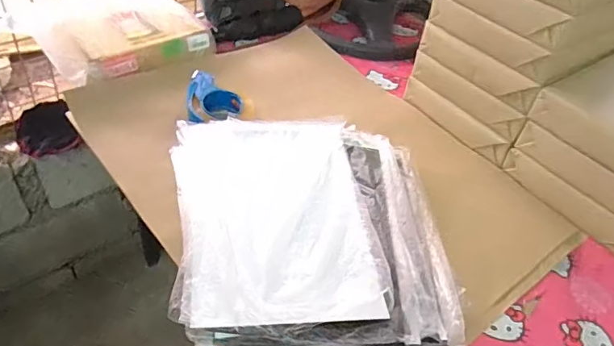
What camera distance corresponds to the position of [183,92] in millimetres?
929

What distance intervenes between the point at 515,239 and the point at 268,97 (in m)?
0.571

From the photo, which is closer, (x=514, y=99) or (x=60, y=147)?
(x=514, y=99)

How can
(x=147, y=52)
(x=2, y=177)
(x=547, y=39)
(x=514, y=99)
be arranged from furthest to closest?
(x=2, y=177)
(x=147, y=52)
(x=514, y=99)
(x=547, y=39)

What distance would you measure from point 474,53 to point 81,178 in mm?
999

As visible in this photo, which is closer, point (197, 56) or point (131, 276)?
point (197, 56)

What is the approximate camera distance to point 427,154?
1.010 m

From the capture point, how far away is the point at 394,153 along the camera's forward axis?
0.870 meters

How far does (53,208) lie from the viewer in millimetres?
1238

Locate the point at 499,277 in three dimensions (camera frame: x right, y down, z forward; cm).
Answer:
(30.8, 16.8, 78.6)

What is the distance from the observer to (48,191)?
1.189m

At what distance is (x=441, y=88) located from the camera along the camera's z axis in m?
0.981

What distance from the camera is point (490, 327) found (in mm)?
701

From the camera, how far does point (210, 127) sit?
826 mm

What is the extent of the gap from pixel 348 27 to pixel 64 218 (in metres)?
0.916

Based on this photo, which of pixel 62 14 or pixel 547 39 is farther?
pixel 62 14

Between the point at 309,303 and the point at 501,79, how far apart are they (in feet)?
1.783

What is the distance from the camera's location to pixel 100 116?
2.913 feet

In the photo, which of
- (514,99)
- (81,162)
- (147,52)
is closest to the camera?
(514,99)

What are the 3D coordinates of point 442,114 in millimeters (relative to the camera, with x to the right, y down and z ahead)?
(276, -118, 1000)

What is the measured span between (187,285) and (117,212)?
0.872 metres

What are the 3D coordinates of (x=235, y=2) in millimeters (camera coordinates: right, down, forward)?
(-177, -424, 1191)

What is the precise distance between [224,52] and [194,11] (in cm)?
20.8
